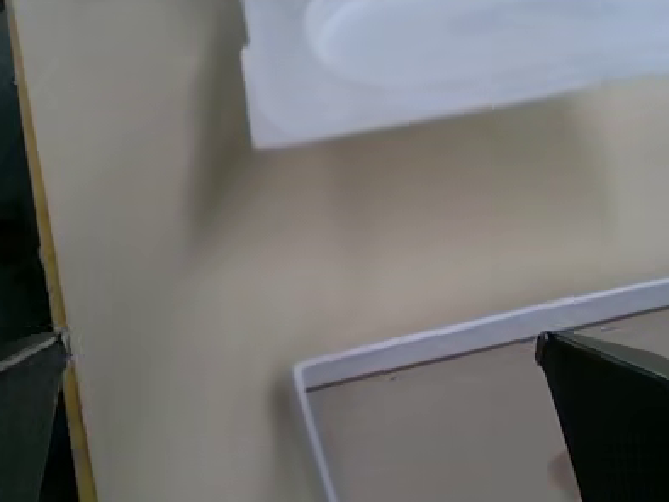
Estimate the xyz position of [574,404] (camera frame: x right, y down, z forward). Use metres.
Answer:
(0.033, 0.021, 0.094)

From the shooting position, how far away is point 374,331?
23.8 cm

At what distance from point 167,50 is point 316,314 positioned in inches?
5.90

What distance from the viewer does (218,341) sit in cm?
22.7

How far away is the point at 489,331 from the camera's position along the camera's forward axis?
235mm

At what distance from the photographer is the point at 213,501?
0.647 feet

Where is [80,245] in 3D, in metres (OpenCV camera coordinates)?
(-0.094, -0.002, 0.241)

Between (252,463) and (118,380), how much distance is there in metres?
0.052

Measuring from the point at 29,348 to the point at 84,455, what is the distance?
0.444 ft

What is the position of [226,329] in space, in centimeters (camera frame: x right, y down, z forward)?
(-3.8, 2.7, 23.0)

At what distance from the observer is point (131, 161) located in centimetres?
26.7

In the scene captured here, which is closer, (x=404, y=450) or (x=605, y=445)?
(x=605, y=445)

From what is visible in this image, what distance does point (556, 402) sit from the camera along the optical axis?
10.0cm

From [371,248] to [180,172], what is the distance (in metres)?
0.082

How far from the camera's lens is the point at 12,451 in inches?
2.88

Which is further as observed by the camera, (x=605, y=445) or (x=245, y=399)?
(x=245, y=399)

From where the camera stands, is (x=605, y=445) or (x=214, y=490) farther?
(x=214, y=490)

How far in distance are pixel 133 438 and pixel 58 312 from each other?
5.5 centimetres

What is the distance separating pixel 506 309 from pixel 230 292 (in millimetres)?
101

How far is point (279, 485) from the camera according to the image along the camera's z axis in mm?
202

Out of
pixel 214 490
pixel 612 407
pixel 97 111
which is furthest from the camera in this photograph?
pixel 97 111

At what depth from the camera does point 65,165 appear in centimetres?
26.2

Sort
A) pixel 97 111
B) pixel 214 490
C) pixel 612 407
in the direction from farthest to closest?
pixel 97 111 > pixel 214 490 > pixel 612 407
